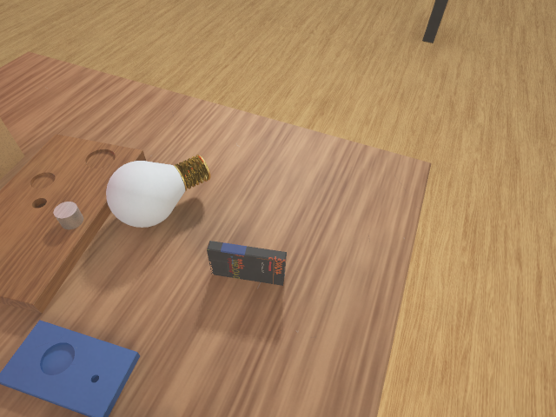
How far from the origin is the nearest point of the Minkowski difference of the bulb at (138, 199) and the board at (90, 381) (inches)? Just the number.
3
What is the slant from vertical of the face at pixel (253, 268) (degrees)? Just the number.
0
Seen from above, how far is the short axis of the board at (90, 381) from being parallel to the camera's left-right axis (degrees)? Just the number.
76
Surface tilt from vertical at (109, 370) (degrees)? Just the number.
90
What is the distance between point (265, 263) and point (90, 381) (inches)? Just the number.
5
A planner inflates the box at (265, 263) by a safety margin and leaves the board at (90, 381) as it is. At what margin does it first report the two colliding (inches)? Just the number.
3
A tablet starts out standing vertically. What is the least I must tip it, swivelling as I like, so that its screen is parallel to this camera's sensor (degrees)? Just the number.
50
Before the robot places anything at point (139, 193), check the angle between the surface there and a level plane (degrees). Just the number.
42
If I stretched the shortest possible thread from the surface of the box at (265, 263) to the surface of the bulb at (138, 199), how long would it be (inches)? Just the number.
2
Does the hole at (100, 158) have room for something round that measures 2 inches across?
no
